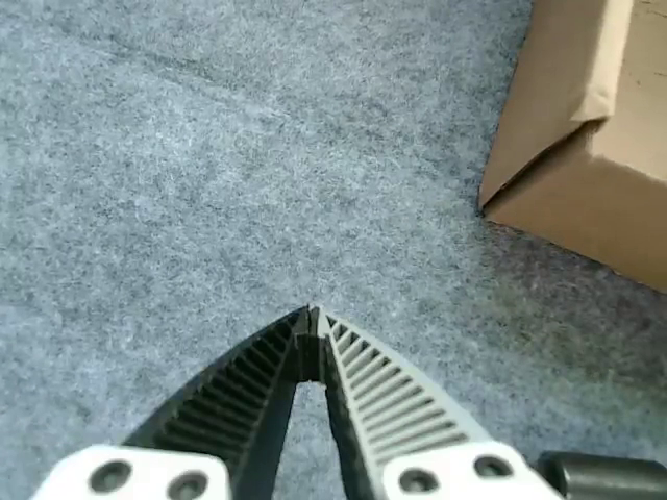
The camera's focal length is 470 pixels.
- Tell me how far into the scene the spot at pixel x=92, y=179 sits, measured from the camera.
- I'd estimate 161 millimetres.
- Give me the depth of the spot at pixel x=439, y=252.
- Around 162 millimetres.
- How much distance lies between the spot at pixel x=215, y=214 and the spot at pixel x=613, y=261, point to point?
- 135 millimetres
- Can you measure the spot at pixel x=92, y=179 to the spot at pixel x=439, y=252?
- Looks like 121 millimetres.
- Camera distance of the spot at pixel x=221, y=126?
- The depth is 168 millimetres.
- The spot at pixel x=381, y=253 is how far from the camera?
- It's roughly 161 millimetres from the lens.
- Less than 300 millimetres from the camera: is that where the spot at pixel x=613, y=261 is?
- yep
